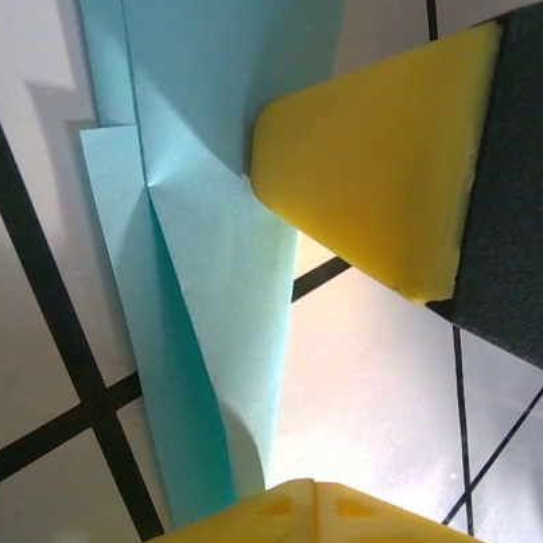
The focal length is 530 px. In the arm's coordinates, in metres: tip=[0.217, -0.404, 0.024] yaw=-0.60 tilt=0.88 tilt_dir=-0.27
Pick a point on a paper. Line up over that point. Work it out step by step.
Paper: at (205, 55)
Spot straight below the gripper: (259, 483)
Offset right in the picture: about -0.011 m
Offset up in the picture: about 0.074 m
Picture right, in the arm's axes = (cos(yaw), sin(yaw)) = (cos(-0.60), sin(-0.60)) = (0.825, -0.565)
Picture up, in the arm's axes = (-sin(yaw), cos(yaw)) = (0.565, 0.825)
Move = offset right * picture right + offset up * picture up = -0.011 * (0.825, -0.565) + 0.074 * (0.565, 0.825) = (0.033, 0.067) m
New position = tip + move = (0.217, -0.404) + (0.033, 0.067) = (0.250, -0.337) m
Distance to move = sqrt(0.033^2 + 0.067^2) = 0.075 m
Lined up before the move (within 0.02 m)? 0.075 >= 0.02, so no
